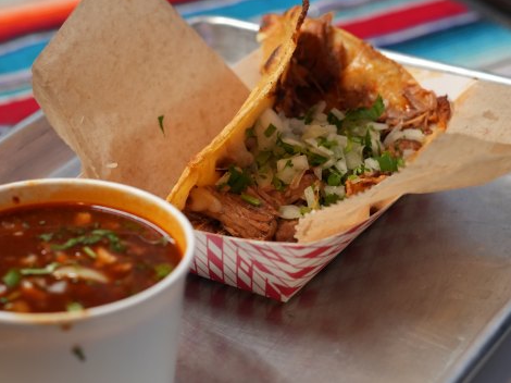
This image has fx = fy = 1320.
- What would a ruler say the onion and cilantro topping at pixel (319, 155) is, lengthwise?
- About 9.8 centimetres
- For a two-finger grasp, how wide is the folded tortilla at pixel (296, 97)?
- About 12.3 centimetres
- Is the onion and cilantro topping at pixel (319, 155) small enough across to fit a 2.9 centimetres opening? (Y/N)
- N
